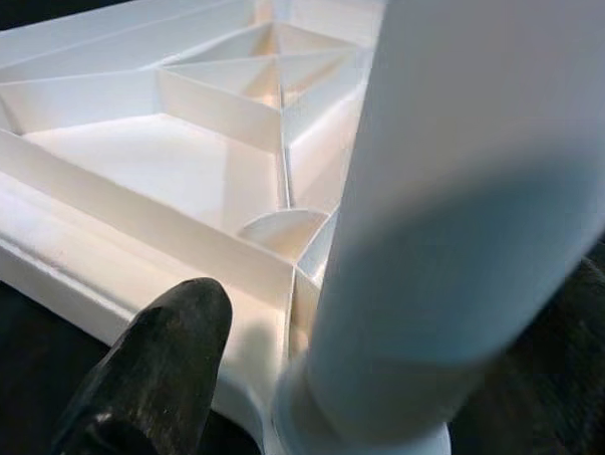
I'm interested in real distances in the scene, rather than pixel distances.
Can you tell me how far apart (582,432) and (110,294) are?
0.132m

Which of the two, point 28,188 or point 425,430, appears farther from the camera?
point 28,188

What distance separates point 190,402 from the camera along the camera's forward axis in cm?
6.9

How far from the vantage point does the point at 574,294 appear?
66mm

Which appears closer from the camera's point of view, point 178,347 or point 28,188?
point 178,347

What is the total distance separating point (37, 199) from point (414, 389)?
16.5cm

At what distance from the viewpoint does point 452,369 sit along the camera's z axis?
7.1 cm

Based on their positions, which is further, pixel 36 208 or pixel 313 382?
pixel 36 208

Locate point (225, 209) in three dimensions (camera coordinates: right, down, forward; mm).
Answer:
(-37, -9, 198)

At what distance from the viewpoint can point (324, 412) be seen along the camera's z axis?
0.304 feet

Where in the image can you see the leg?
(469, 189)

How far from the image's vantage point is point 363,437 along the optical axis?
8.9 cm

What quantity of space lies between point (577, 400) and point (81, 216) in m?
0.167

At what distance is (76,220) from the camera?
161 mm

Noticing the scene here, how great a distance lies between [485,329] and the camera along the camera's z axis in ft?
0.224

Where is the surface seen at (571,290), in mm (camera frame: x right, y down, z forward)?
(44, 10, 66)

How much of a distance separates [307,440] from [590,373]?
6.3 centimetres

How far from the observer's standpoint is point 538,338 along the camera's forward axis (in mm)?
69
